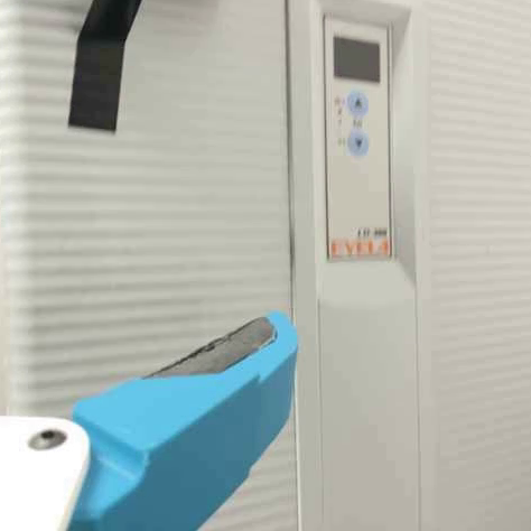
Measured along its longest side, the control panel is about 0.111 m.
